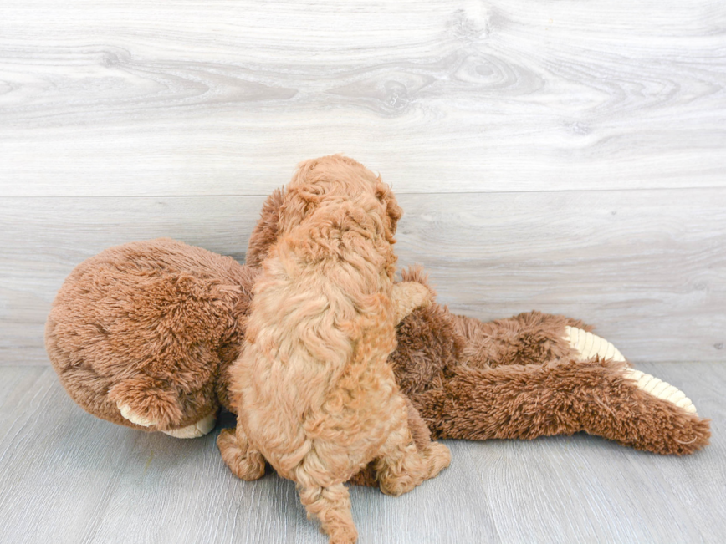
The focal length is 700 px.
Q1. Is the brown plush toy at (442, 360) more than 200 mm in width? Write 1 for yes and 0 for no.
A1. 1

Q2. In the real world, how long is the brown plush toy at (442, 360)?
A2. Looks like 620 mm.

